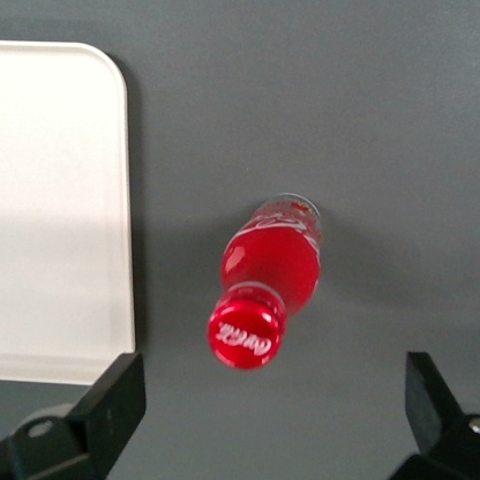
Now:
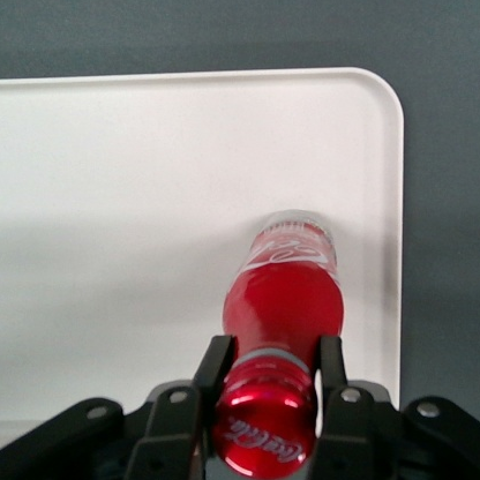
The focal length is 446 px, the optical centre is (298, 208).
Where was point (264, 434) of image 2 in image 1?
moved
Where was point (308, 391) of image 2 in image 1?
on the gripper
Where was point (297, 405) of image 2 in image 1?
moved
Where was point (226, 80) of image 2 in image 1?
out of view
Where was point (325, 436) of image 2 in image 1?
on the gripper
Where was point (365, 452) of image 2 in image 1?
on the gripper
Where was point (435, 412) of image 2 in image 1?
on the gripper
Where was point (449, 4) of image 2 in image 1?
out of view
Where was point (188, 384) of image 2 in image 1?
on the gripper
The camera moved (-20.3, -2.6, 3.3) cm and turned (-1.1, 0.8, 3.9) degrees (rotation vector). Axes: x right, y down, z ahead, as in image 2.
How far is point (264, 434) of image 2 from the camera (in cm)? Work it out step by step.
In image 1: it moved, so can't triangulate
Depth ≈ 11.4 cm
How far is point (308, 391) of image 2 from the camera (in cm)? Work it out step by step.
In image 1: it moves with the camera, so can't triangulate
Depth ≈ 11.8 cm
